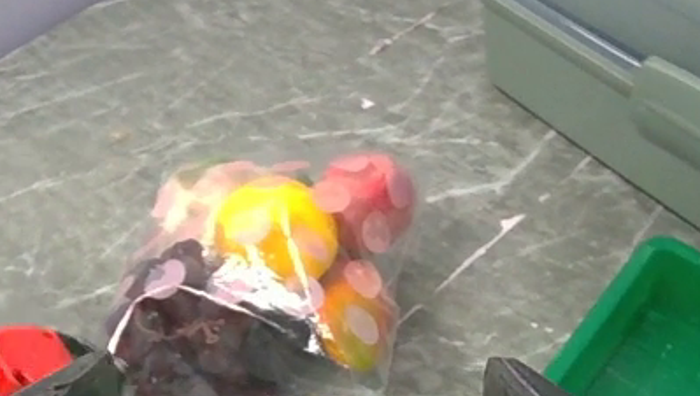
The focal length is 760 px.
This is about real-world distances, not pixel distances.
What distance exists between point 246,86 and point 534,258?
314mm

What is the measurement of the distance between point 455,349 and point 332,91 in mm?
283

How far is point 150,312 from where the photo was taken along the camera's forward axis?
43.1cm

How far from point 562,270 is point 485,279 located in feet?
0.188

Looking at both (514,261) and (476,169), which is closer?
(514,261)

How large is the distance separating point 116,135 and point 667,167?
0.463 metres

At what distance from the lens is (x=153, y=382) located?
44.1 cm

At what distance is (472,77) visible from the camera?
2.310 ft

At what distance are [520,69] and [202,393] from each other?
0.376 metres

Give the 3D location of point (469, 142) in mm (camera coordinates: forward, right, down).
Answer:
(656, 100, -45)

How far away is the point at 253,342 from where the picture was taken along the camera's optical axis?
42.0cm

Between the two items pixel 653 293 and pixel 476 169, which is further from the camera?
pixel 476 169

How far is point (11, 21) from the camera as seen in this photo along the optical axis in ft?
2.606

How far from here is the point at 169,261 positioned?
43.9 cm

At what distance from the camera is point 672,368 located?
0.509 m

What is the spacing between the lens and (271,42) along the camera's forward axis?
0.758 meters

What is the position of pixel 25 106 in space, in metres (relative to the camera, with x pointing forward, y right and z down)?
(0.730, -0.311, -0.087)

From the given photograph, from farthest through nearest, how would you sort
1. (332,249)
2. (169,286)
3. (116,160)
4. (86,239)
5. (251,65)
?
1. (251,65)
2. (116,160)
3. (86,239)
4. (332,249)
5. (169,286)

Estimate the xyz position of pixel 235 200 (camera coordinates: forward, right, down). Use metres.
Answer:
(0.468, -0.070, 0.002)

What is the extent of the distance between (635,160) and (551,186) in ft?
0.218

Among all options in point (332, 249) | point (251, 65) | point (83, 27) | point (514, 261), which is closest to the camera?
point (332, 249)

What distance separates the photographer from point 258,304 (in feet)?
1.365

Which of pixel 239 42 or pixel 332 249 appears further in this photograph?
pixel 239 42
